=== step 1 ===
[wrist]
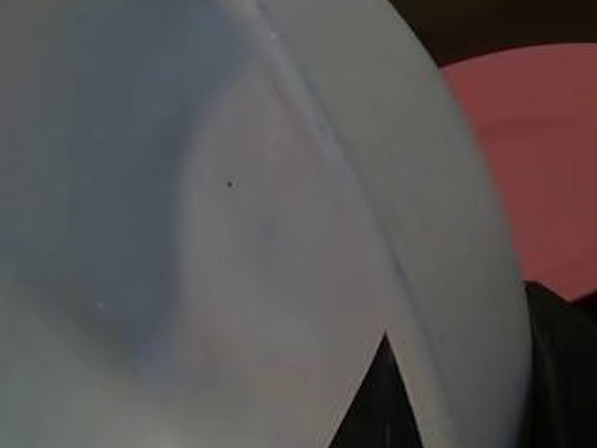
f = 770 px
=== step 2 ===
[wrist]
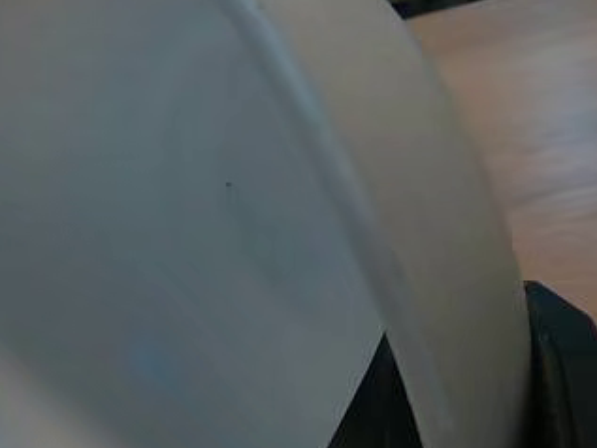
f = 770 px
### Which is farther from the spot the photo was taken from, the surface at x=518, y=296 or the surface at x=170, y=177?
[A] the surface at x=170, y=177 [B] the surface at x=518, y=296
A

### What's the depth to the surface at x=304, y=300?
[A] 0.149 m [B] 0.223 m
A

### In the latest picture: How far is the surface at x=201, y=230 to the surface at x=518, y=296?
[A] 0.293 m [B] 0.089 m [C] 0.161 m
B

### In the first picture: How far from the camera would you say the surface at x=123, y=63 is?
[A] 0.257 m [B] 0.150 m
B

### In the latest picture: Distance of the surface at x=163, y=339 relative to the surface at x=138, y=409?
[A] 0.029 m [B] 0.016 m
B

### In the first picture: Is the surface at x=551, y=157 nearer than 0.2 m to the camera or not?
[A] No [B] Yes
A

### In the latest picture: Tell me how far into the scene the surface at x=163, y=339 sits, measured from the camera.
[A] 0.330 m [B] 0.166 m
B

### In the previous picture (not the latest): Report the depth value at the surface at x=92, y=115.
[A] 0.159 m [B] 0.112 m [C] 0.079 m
A

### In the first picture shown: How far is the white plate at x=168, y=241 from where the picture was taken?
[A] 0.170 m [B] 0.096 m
A

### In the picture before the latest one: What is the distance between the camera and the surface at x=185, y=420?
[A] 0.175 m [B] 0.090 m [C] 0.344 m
A

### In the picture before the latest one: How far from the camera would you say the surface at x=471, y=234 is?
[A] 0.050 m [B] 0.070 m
B

